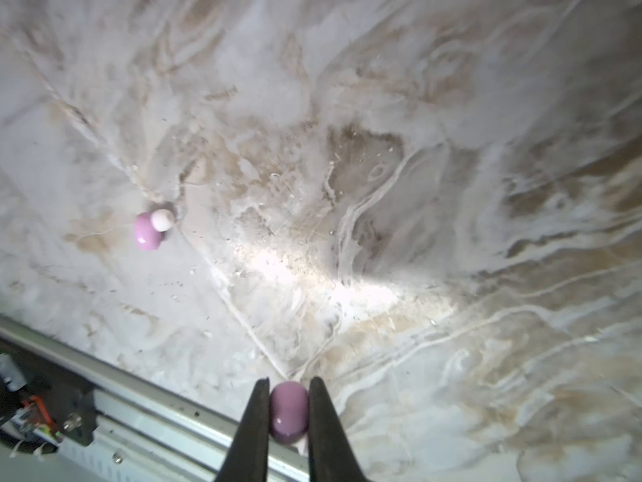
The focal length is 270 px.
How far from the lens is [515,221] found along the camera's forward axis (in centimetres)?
12.3

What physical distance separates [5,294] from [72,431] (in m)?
0.132

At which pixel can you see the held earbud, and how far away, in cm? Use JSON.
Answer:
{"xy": [288, 411], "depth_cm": 8.1}

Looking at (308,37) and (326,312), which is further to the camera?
(326,312)

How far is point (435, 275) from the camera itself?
135 millimetres

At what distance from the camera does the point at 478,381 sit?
14.6cm

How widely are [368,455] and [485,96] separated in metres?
0.191

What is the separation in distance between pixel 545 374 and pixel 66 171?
0.958 feet

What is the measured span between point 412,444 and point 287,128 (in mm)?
179

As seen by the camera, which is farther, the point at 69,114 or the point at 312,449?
the point at 69,114

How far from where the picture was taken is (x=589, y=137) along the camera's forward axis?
11.1cm

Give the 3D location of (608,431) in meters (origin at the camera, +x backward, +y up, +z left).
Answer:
(-0.141, -0.082, -0.131)

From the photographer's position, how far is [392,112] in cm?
11.9

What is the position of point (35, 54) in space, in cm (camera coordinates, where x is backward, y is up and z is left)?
(-14.1, 10.5, 17.1)

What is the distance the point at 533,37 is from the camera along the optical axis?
0.346 feet

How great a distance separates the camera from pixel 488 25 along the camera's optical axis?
10.6 cm

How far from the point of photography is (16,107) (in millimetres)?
154

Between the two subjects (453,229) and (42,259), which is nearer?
(453,229)
